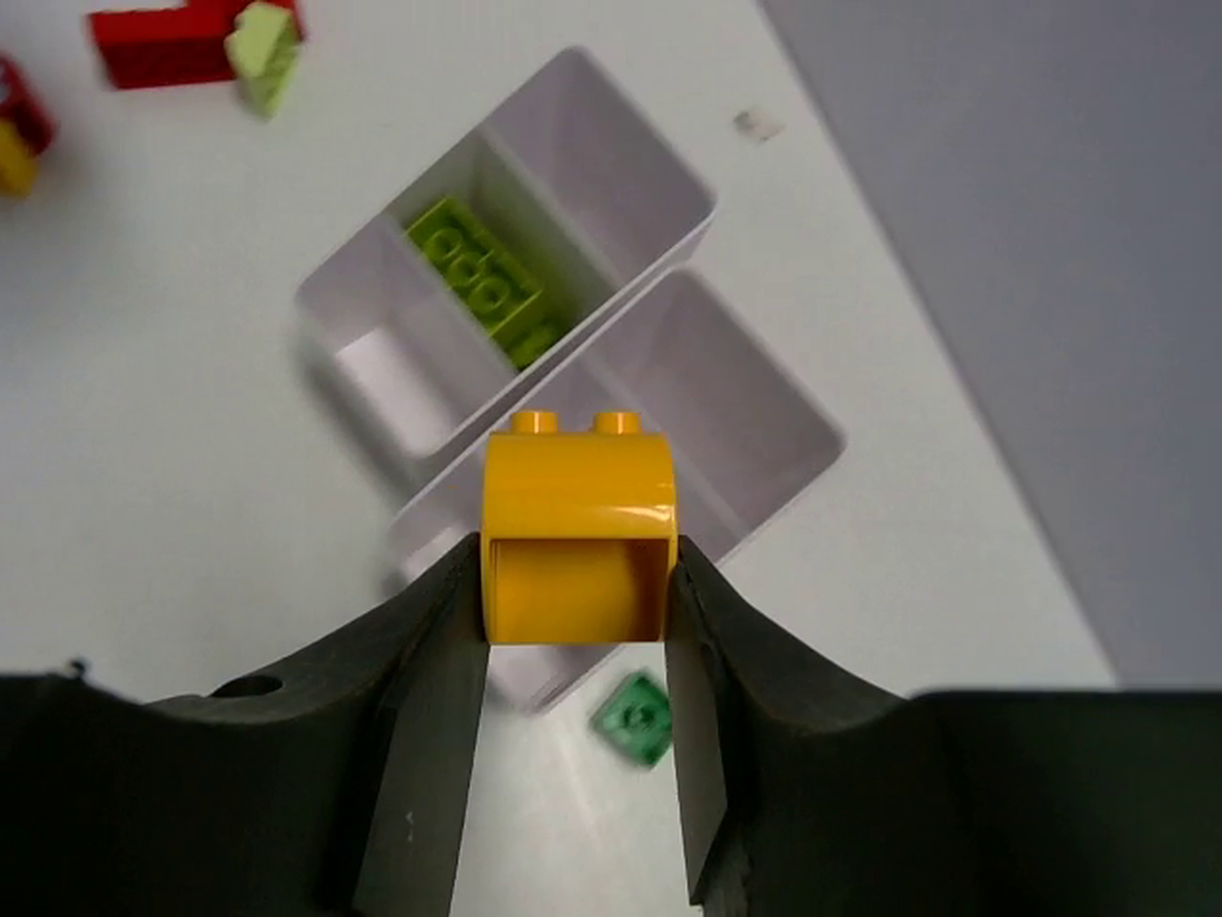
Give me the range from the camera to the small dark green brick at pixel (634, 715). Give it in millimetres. 346 mm
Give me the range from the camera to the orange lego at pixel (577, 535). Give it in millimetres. 124 mm
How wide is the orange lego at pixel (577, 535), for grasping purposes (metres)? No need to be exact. 0.03 m
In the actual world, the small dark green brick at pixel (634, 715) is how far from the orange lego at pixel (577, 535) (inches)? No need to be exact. 10 in
